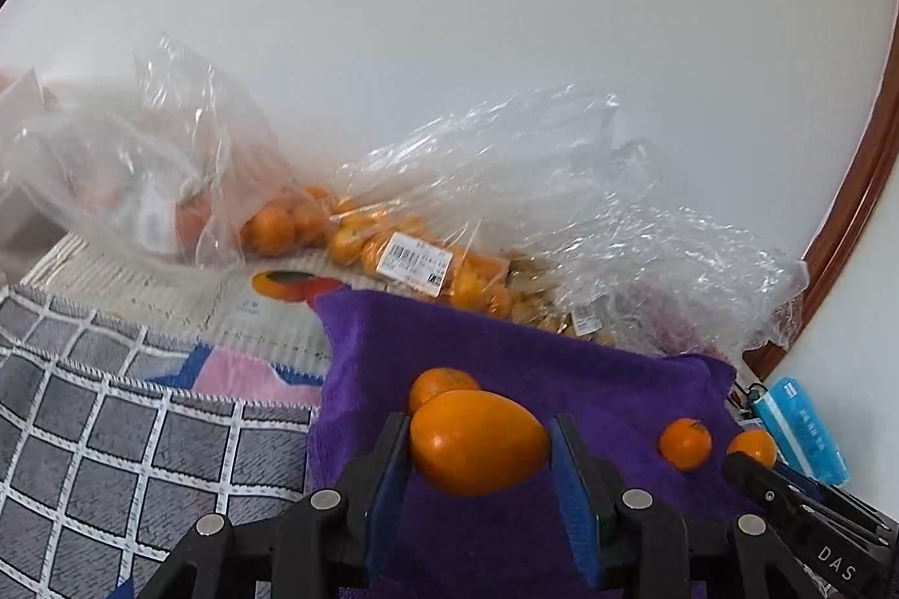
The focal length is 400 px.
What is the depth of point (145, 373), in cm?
16.0
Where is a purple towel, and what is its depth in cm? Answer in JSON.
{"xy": [477, 587], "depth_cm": 15.4}
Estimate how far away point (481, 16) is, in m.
0.292
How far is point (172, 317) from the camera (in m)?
0.197
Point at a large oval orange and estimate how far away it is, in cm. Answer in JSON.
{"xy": [474, 441], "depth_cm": 10.1}
